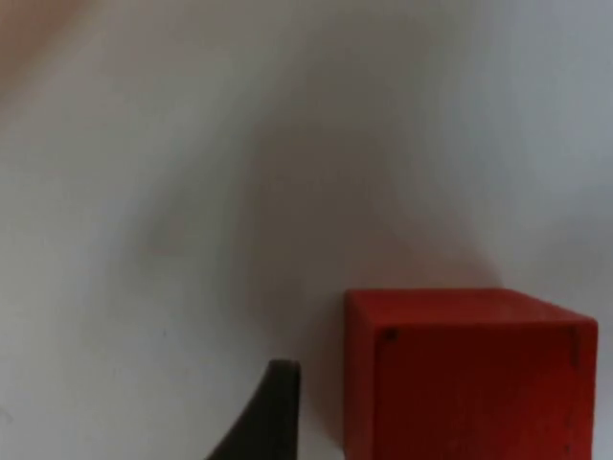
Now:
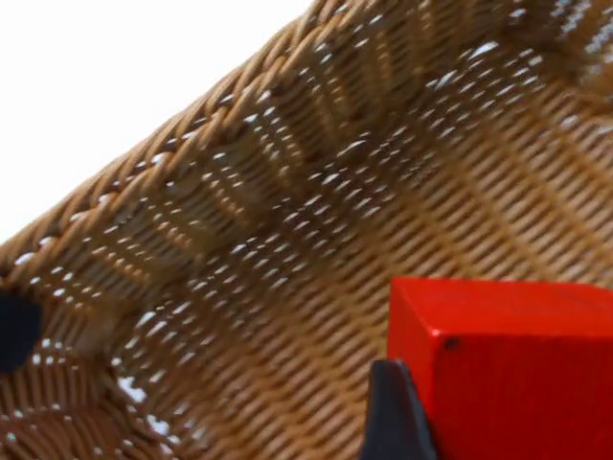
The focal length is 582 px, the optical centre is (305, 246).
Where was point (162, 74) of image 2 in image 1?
out of view
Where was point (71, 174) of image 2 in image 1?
out of view
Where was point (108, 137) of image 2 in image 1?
out of view
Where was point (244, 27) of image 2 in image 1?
out of view
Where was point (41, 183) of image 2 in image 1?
out of view
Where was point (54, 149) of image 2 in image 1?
out of view
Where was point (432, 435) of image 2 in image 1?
on the gripper
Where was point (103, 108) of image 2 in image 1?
out of view
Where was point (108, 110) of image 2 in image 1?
out of view
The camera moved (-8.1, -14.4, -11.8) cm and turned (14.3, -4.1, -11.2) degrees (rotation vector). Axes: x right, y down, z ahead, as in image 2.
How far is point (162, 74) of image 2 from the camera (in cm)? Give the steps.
In image 1: out of view, so can't triangulate
Estimated depth ~ 33.2 cm
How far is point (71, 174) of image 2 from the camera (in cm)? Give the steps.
In image 1: out of view, so can't triangulate
Estimated depth ~ 32.1 cm
